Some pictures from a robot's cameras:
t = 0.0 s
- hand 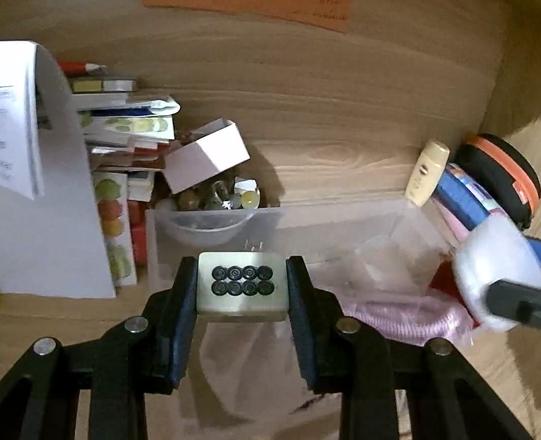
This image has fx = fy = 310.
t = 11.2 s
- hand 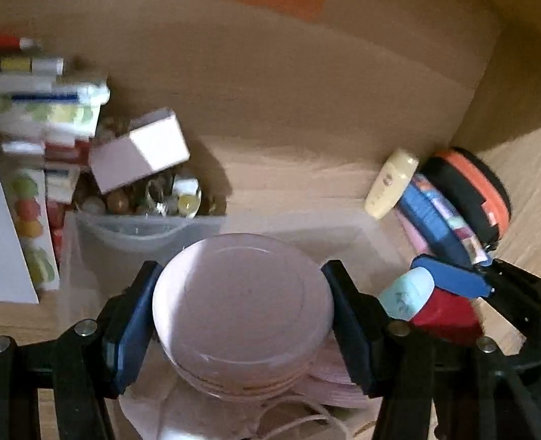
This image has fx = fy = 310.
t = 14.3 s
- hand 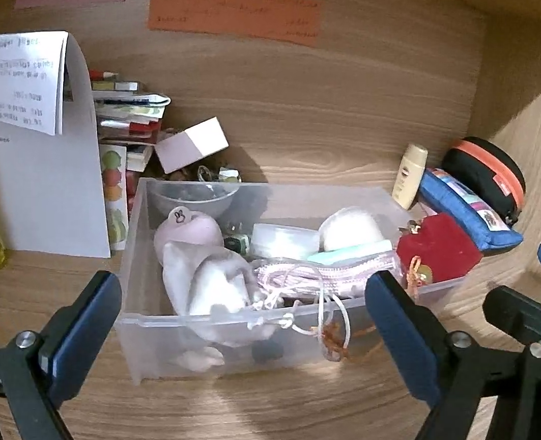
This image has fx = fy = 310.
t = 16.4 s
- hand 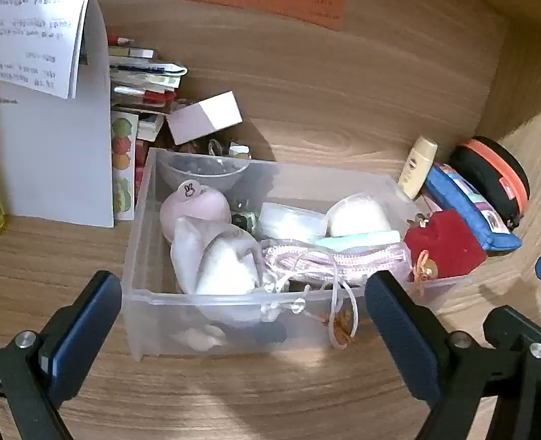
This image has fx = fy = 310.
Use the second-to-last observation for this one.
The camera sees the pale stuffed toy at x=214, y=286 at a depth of 0.18 m.
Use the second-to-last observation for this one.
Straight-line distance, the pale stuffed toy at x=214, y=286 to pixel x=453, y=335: 0.14 m.
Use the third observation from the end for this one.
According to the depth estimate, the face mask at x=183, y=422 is 0.12 m from the camera.
